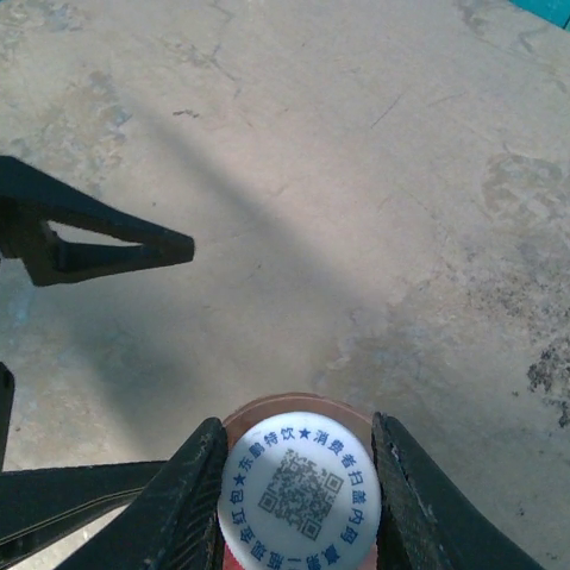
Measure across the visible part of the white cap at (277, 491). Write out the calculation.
True span ~ 2.8 cm
Edge pixels: (221, 491), (380, 491)
Span in the image = 380 - 221 = 159 px
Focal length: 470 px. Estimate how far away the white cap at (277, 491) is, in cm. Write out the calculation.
Distance from the camera = focal length * true span / span in the image = 470 * 2.8 / 159 = 8.3 cm
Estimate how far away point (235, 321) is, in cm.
29.9
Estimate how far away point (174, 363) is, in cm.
28.6
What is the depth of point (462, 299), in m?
0.308
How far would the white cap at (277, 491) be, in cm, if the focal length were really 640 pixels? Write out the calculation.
Distance from the camera = focal length * true span / span in the image = 640 * 2.8 / 159 = 11.3 cm
